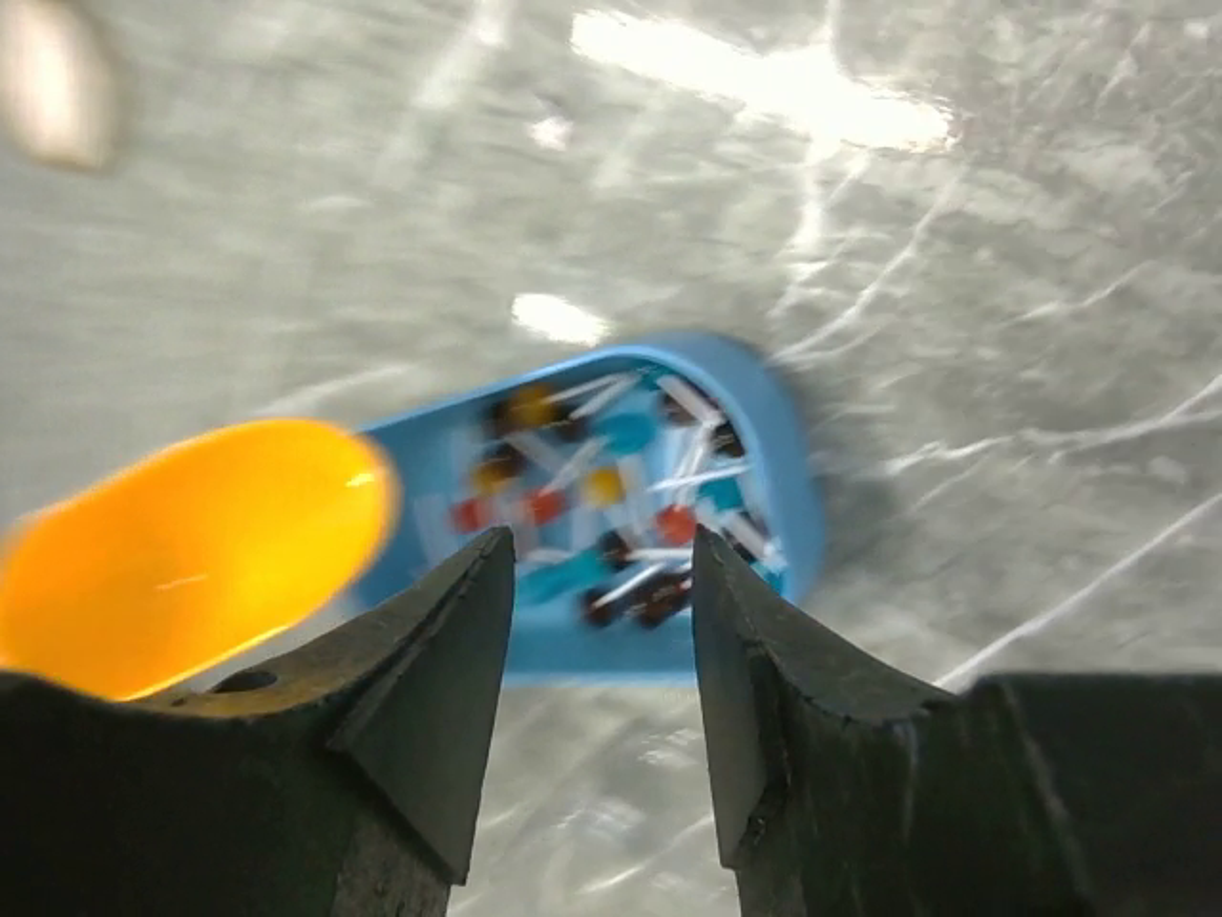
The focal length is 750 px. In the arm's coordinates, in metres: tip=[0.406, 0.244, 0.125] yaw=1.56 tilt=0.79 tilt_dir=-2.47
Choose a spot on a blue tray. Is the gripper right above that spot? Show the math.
Blue tray: at (485, 457)
Spot straight below the gripper: (782, 437)
Error right in the image ≈ -0.113 m
Error up in the image ≈ -0.022 m
Image right, in the arm's axes = (cos(yaw), sin(yaw)) = (cos(1.56), sin(1.56)) = (0.011, 1.000)
Image up, in the arm's axes = (-sin(yaw), cos(yaw)) = (-1.000, 0.011)
Move = error right × image right + error up × image up = -0.113 × (0.011, 1.000) + (-0.022) × (-1.000, 0.011) = (0.021, -0.113) m
Target = tip + move = (0.406, 0.244) + (0.021, -0.113) = (0.427, 0.131) m
Length of the move = √(0.021² + (-0.113)²) = 0.115 m
Lined up (within 0.02 m)? 0.115 ≥ 0.02, so no
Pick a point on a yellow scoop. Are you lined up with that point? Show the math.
Yellow scoop: at (142, 581)
Spot straight below the gripper: (782, 437)
Error right in the image ≈ -0.130 m
Error up in the image ≈ -0.030 m
Image right, in the arm's axes = (cos(yaw), sin(yaw)) = (cos(1.56), sin(1.56)) = (0.011, 1.000)
Image up, in the arm's axes = (-sin(yaw), cos(yaw)) = (-1.000, 0.011)
Move = error right × image right + error up × image up = -0.130 × (0.011, 1.000) + (-0.030) × (-1.000, 0.011) = (0.029, -0.130) m
Target = tip + move = (0.406, 0.244) + (0.029, -0.130) = (0.435, 0.114) m
Length of the move = √(0.029² + (-0.130)²) = 0.133 m
Lined up (within 0.02 m)? 0.133 ≥ 0.02, so no
